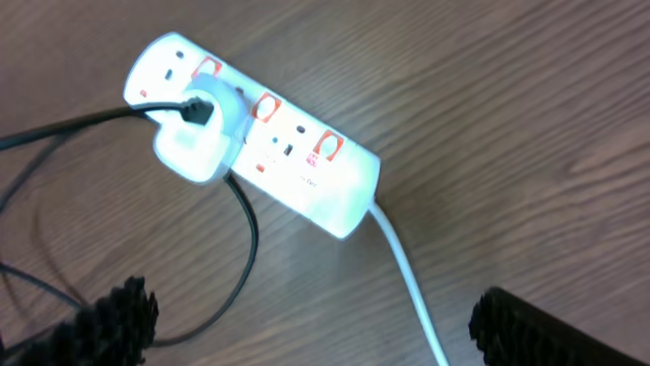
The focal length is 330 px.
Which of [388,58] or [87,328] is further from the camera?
[388,58]

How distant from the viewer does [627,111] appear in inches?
9.32

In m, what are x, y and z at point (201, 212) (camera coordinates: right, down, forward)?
(-0.101, 0.026, 0.277)

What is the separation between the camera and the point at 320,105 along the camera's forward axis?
0.26 metres

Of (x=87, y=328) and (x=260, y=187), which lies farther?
(x=260, y=187)

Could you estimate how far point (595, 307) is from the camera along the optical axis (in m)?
0.25

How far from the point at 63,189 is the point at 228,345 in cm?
20.0

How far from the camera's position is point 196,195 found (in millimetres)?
276

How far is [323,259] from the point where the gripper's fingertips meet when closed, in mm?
175

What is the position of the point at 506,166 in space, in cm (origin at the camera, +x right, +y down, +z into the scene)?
(13.9, -1.2, 24.8)

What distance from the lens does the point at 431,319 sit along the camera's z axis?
260mm

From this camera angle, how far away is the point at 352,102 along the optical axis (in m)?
0.26

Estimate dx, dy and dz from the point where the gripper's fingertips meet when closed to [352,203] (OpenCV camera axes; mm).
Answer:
(22, -19, 140)

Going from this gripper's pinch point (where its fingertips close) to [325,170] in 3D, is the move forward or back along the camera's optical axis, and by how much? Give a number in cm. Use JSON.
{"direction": "forward", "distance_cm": 14.1}

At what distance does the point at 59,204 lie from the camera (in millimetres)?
291

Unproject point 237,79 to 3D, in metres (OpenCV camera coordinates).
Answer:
(-0.063, -0.075, 0.243)

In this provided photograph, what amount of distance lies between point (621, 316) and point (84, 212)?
44.3cm

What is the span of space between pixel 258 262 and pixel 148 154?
131 millimetres

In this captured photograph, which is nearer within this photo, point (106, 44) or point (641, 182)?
point (641, 182)

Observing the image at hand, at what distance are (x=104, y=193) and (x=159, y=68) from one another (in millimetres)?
125

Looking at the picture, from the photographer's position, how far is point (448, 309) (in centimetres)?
25.9

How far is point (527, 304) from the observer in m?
0.08

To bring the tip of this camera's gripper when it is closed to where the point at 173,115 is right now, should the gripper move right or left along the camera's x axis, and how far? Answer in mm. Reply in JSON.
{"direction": "left", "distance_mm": 96}

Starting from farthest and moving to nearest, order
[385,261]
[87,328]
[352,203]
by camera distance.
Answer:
[385,261] > [352,203] > [87,328]

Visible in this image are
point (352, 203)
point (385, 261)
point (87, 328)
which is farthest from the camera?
point (385, 261)

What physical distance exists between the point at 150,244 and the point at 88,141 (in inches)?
4.11

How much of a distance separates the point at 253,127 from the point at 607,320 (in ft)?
0.99
